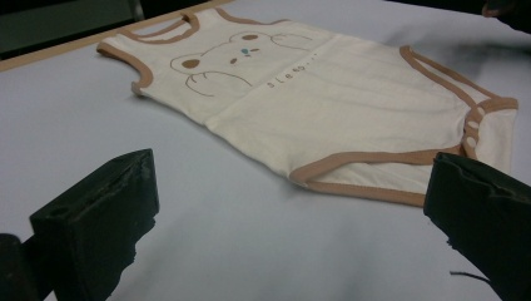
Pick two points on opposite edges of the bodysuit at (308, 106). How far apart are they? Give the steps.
Actual size ≈ 37.0 cm
Edges: (134, 68), (511, 151)
Size in pixels = √((511 − 134)² + (151 − 68)²) = 386 px
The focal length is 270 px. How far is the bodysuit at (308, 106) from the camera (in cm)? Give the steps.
Depth = focal length × actual size ÷ size in pixels = 270 × 37.0 ÷ 386 = 25.9 cm
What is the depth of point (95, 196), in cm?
6.2
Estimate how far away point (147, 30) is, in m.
0.412
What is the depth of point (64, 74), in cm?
30.8
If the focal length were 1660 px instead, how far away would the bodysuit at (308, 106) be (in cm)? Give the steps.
Depth = focal length × actual size ÷ size in pixels = 1660 × 37.0 ÷ 386 = 159.1 cm
